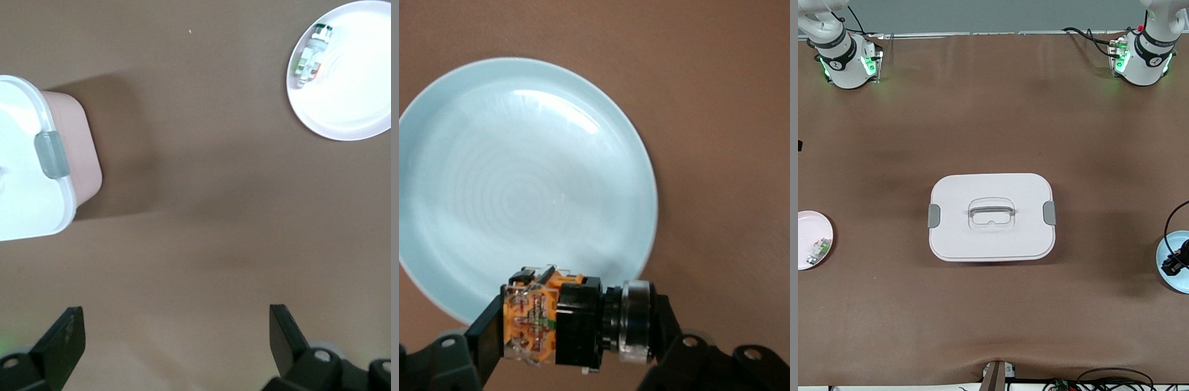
Is the light blue plate @ column 517, row 172 or is the orange switch @ column 554, row 318 the farther one from the camera?
A) the orange switch B) the light blue plate
B
which of the surface at column 401, row 109 and the surface at column 711, row 347 does the camera see from farther away
A) the surface at column 711, row 347 B) the surface at column 401, row 109
B
Is the surface at column 441, row 55 more than 100 millimeters from where the picture was taken?
A) Yes B) No
A
